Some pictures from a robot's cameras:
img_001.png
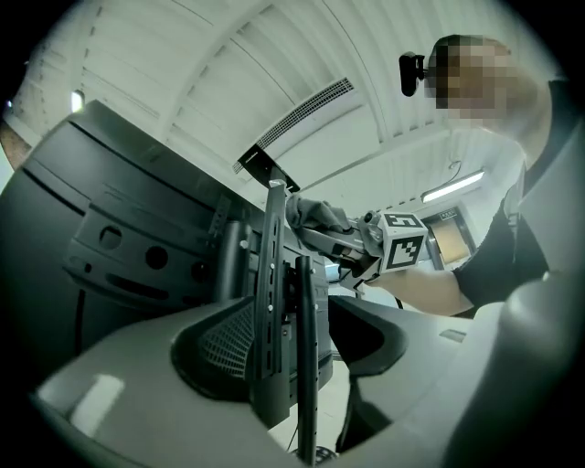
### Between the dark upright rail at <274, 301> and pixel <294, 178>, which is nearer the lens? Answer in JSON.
{"answer": "dark upright rail at <274, 301>"}

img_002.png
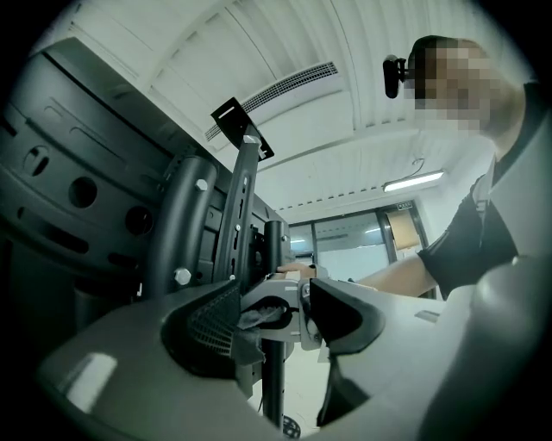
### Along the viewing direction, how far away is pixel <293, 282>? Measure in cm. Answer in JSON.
{"answer_cm": 15.9}

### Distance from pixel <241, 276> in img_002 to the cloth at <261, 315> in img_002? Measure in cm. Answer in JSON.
{"answer_cm": 8.4}

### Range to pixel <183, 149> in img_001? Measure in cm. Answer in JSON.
{"answer_cm": 133.8}

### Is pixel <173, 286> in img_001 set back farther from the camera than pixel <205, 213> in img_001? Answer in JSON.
{"answer": false}

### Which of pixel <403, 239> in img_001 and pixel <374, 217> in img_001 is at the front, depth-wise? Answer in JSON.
{"answer": "pixel <403, 239> in img_001"}

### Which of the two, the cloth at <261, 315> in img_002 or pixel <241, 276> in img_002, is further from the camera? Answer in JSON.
{"answer": "pixel <241, 276> in img_002"}

